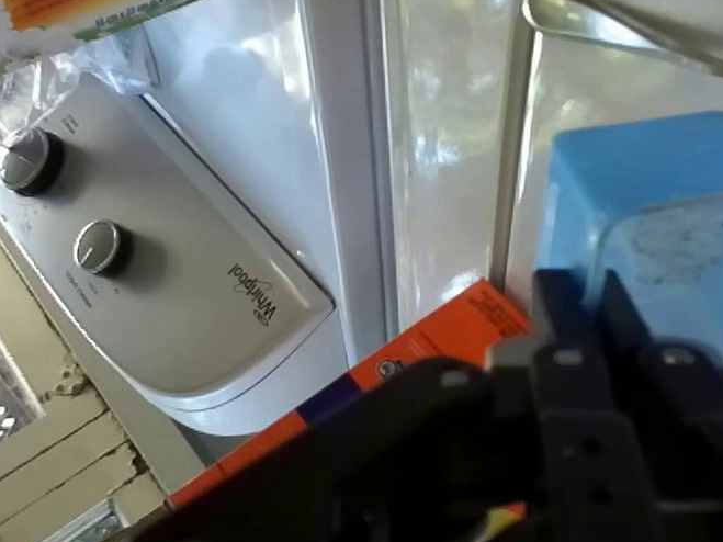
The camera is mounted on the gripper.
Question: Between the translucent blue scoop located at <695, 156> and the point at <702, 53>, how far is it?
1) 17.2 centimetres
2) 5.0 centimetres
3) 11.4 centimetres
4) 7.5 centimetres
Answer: 4

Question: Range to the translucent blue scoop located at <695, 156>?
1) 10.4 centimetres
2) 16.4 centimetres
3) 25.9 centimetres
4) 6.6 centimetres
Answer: 2

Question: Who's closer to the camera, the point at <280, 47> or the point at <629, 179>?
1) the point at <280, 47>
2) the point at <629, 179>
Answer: 2

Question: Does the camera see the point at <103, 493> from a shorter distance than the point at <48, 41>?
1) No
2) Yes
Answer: 1

